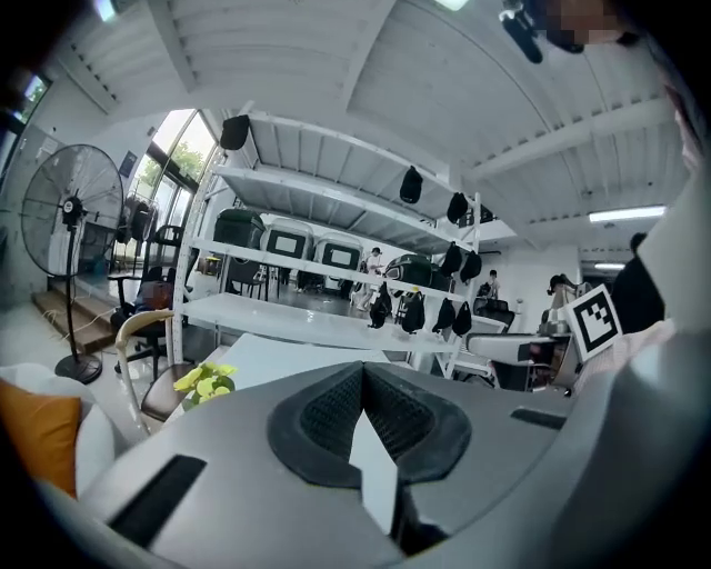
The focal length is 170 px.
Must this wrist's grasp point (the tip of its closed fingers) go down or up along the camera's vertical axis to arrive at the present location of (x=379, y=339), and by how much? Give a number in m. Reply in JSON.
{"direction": "down", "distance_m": 0.330}

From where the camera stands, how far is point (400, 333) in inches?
53.16

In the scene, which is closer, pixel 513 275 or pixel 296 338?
pixel 296 338

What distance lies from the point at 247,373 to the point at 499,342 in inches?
22.66

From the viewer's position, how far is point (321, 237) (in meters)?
1.027

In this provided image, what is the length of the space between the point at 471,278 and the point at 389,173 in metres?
1.030

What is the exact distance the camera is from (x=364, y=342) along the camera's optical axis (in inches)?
38.91

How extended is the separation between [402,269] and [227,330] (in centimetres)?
158.6

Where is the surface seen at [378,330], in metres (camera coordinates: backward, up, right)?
(-1.316, -0.391, 0.159)

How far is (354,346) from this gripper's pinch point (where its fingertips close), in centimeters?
91.7

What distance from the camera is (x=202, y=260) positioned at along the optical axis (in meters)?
4.141

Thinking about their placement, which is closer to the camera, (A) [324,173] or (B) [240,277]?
(A) [324,173]

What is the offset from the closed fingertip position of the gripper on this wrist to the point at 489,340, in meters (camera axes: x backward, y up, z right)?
(-0.059, -0.018, 0.153)

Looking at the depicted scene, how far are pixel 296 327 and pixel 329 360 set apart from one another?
0.404 metres

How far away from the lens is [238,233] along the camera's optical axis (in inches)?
33.78

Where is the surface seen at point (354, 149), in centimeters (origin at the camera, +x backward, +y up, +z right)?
(-96.3, 90.6, -2.5)

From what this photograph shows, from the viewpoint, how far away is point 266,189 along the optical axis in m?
0.903

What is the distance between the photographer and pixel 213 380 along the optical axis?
173 millimetres

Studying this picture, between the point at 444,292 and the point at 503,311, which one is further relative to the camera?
the point at 503,311

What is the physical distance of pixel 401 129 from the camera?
1.502 meters

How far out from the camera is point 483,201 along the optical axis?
212.6 cm

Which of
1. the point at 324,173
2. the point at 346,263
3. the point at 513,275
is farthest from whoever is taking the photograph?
the point at 513,275

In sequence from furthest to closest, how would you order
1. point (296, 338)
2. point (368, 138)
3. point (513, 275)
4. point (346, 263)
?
point (513, 275) > point (368, 138) > point (346, 263) > point (296, 338)

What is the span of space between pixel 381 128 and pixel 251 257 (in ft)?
6.173

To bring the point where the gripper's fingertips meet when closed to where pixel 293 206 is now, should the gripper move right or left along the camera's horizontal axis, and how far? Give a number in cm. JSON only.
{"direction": "left", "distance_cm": 49.4}

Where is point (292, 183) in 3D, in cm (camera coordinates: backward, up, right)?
(-78.8, 52.9, -35.3)

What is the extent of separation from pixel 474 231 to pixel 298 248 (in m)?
1.419
